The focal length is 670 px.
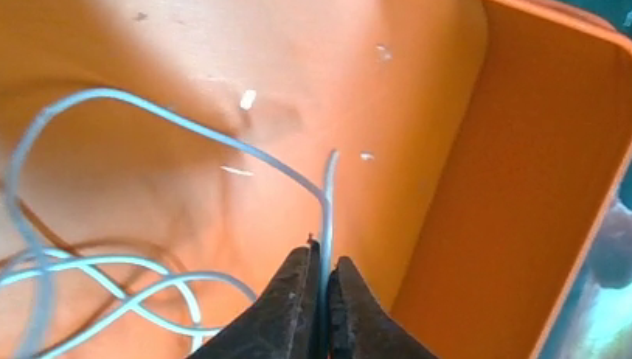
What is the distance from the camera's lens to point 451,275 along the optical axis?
19.3 cm

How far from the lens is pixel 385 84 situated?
17.9 cm

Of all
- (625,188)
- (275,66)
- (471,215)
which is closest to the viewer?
(275,66)

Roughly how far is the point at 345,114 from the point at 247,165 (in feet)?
0.096

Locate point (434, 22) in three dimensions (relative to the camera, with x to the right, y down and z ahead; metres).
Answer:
(0.031, -0.041, 0.177)

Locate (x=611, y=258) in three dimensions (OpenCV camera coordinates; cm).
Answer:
(11.0, 2.9, 24.5)

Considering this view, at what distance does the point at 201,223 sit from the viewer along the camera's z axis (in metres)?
0.173

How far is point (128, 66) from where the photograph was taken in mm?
148

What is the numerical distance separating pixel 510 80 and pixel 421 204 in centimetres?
4.6

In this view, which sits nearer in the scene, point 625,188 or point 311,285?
point 311,285

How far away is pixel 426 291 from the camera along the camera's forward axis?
0.664 ft

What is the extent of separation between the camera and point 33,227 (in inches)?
6.06

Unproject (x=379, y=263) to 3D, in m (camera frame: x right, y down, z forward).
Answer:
(0.020, 0.026, 0.207)

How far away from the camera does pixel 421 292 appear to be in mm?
204

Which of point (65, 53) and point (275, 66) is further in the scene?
point (275, 66)

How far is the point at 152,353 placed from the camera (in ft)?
0.602

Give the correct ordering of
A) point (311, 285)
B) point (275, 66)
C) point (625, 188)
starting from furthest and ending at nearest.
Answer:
point (625, 188) > point (275, 66) > point (311, 285)

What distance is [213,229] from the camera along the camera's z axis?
175 millimetres

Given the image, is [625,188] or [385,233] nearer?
[385,233]

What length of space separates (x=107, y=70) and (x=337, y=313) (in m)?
0.077

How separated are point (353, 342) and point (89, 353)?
10.6 cm

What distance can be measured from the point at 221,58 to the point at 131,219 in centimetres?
4.5
